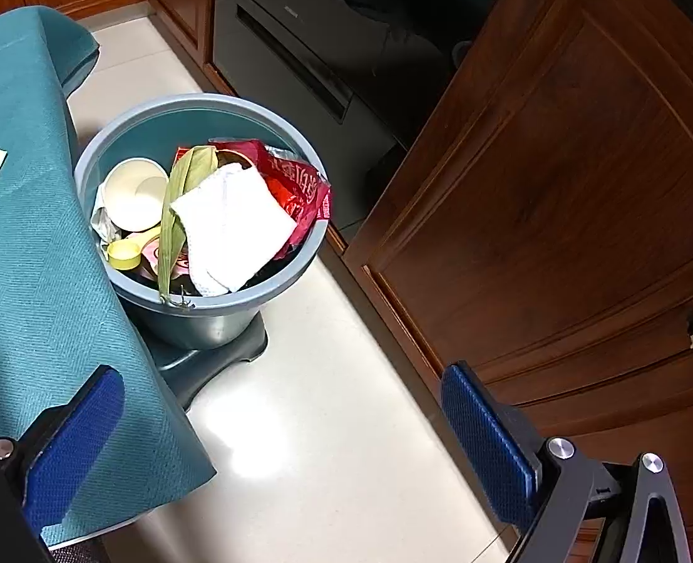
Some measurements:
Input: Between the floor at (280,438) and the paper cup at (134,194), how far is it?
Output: 50.0 centimeters
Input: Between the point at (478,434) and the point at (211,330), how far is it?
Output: 39.9 centimeters
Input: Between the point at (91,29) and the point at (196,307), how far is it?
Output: 129.3 centimeters
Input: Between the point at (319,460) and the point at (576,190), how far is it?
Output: 59.6 centimeters
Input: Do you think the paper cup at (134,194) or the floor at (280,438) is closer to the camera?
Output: the paper cup
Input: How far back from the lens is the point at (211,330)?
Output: 43.6 centimeters
